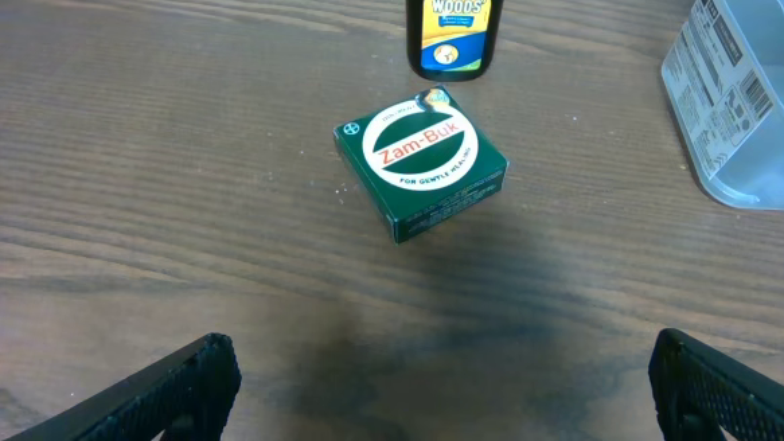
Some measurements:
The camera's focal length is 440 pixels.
Moving the container at pixel (760, 70) which way, right or left, would make it less off-centre in the picture? Answer: left
Would a small pan to the right move the container at pixel (760, 70) closer to the edge of the picture? Answer: no
